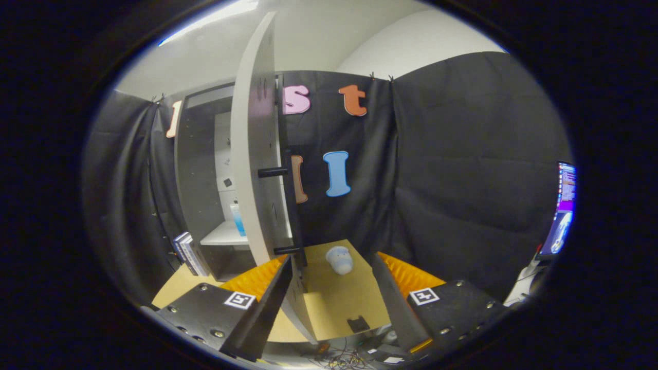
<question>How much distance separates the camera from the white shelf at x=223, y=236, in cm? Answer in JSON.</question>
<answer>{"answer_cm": 50.8}</answer>
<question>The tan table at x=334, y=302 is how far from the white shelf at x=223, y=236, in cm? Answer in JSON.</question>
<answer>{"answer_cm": 50.7}</answer>
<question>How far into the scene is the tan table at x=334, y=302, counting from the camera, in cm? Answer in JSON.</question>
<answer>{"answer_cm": 51.4}</answer>
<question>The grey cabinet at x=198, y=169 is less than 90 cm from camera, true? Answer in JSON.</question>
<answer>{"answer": true}</answer>
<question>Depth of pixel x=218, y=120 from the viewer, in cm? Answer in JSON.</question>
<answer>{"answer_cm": 60.3}</answer>
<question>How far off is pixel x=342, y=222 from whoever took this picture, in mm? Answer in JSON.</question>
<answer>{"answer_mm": 1106}</answer>
